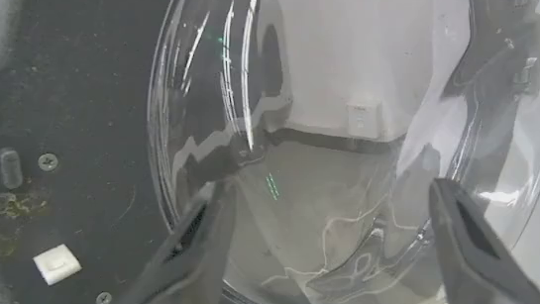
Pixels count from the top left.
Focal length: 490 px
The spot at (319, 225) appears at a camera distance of 0.267 meters.
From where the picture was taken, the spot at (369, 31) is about 0.259 meters away.
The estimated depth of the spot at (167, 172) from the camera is 0.255 meters.
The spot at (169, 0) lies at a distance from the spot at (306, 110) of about 0.085 meters.
